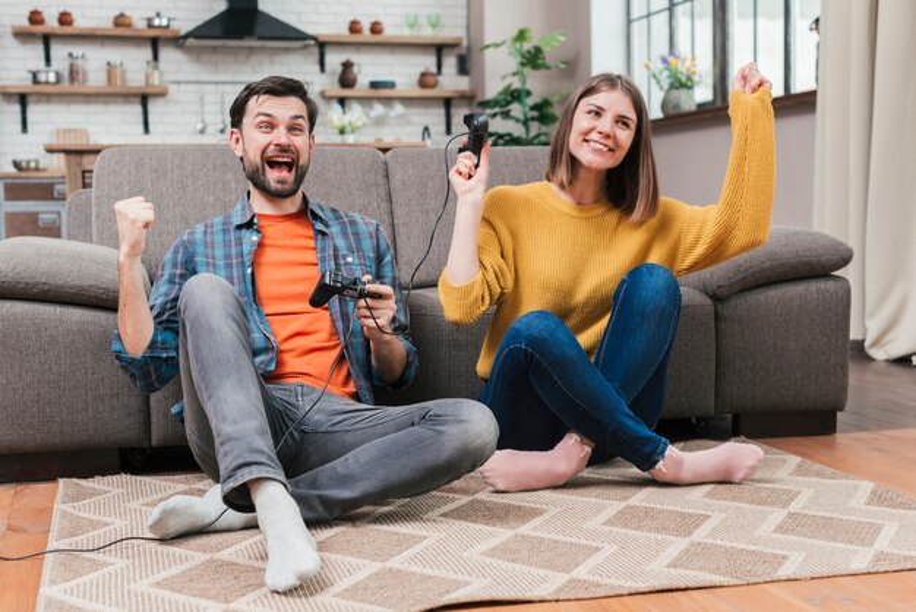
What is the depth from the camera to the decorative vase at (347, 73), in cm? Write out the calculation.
Opposite edges: (349, 58), (345, 89)
Actual span across the line of sight ≈ 20.6 cm
Span in pixels = sqrt((349 - 345)^2 + (89 - 58)^2) = 31 px
Focal length ≈ 1110 px
Distance from the camera = focal length * actual span / span in pixels = 1110 * 20.6 / 31 = 737.6 cm
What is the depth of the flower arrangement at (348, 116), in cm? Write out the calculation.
Opposite edges: (329, 119), (368, 119)
Actual span across the line of sight ≈ 24.7 cm
Span in pixels = 368 - 329 = 39 px
Distance from the camera = focal length * actual span / span in pixels = 1110 * 24.7 / 39 = 703.0 cm
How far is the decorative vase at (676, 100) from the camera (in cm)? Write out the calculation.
Opposite edges: (660, 104), (696, 104)
Actual span across the line of sight ≈ 18.6 cm
Span in pixels = 696 - 660 = 36 px
Distance from the camera = focal length * actual span / span in pixels = 1110 * 18.6 / 36 = 573.5 cm
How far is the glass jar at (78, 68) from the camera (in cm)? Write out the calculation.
Opposite edges: (77, 52), (77, 85)
Actual span across the line of sight ≈ 20.8 cm
Span in pixels = 85 - 52 = 33 px
Distance from the camera = focal length * actual span / span in pixels = 1110 * 20.8 / 33 = 699.6 cm
